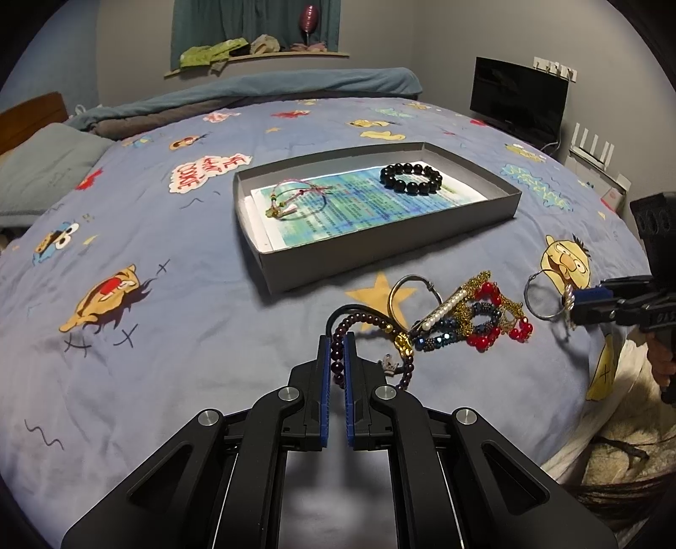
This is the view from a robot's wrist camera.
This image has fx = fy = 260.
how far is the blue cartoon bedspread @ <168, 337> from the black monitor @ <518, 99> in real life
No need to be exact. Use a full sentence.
The segment joining the black monitor @ <518, 99> and the blue cartoon bedspread @ <168, 337> has a length of 1896 millimeters.
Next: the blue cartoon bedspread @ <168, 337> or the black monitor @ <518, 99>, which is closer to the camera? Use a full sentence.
Between the blue cartoon bedspread @ <168, 337> and the black monitor @ <518, 99>, the one that comes first in depth is the blue cartoon bedspread.
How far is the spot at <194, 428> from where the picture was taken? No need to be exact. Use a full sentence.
From the viewpoint of this photo, the spot at <194, 428> is 60 millimeters away.
